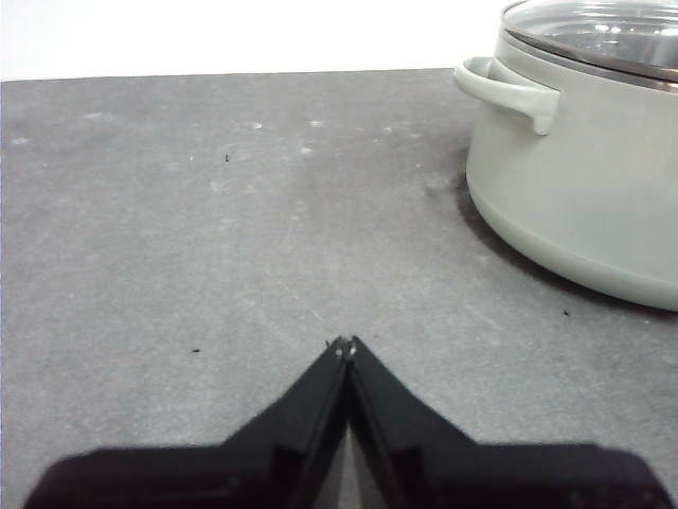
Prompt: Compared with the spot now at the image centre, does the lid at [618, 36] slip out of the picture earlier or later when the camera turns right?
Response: later

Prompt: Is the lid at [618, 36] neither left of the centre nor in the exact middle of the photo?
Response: yes

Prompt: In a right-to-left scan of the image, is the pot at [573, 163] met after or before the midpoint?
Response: before

